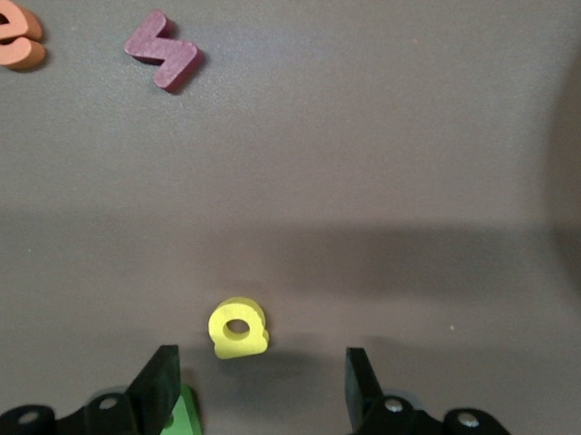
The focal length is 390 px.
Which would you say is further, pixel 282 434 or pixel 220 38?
pixel 282 434

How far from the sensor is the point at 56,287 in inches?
7.02

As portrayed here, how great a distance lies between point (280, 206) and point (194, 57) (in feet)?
0.227

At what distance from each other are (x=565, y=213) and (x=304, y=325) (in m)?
0.121

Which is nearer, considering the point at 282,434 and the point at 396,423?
the point at 396,423

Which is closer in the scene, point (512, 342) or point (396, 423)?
point (396, 423)

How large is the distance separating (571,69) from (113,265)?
0.211 meters

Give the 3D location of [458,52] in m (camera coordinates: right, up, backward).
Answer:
(0.068, 0.067, -0.154)

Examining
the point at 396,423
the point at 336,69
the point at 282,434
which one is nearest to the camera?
the point at 396,423

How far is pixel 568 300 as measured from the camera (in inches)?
6.52

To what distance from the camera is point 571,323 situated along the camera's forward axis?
167 mm

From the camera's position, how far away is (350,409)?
138 millimetres

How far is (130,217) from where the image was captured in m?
0.171

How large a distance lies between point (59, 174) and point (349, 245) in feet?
0.435

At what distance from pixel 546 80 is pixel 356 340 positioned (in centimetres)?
13.4

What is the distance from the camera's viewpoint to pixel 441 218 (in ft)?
0.538

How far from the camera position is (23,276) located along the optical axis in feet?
0.585

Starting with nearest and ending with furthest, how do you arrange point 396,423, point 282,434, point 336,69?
point 396,423 → point 336,69 → point 282,434

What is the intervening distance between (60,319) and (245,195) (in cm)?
10.8

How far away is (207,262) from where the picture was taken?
17.2cm

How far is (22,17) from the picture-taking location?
0.505 feet

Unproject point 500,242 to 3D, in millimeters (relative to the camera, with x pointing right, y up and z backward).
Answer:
(90, -11, -164)

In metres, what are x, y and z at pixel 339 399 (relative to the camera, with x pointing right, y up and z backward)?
(0.023, -0.086, -0.179)
